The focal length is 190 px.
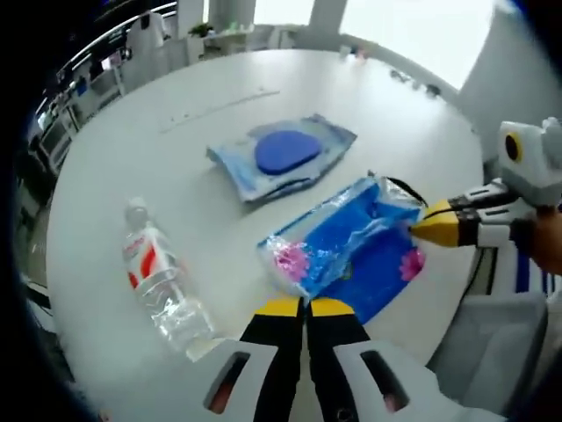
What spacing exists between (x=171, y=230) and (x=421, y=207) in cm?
27.3

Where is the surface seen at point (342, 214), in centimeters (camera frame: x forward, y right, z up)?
(15.9, 3.7, 0.2)

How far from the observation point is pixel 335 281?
134 millimetres

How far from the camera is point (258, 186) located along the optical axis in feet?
0.720

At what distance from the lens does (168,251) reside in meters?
0.143

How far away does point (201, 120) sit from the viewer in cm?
29.8

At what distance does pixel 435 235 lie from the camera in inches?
5.08

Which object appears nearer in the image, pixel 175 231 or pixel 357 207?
pixel 357 207

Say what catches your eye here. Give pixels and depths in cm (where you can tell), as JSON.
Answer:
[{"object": "desk", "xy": [114, 192]}, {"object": "blue packet", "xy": [347, 245], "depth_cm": 14.6}, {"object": "wipes pack", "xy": [282, 156], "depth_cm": 25.2}]

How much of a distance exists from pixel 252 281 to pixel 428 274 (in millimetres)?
233

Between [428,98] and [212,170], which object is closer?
[212,170]

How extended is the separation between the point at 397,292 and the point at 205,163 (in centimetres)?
28.9

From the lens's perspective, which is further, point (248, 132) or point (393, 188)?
point (248, 132)

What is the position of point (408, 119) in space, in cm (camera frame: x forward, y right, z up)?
(45.4, 34.6, 30.7)

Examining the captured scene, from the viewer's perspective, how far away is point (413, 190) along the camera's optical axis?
268 millimetres

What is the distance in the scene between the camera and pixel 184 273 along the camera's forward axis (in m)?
0.167

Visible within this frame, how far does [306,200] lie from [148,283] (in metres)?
0.198

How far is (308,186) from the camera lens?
0.248m
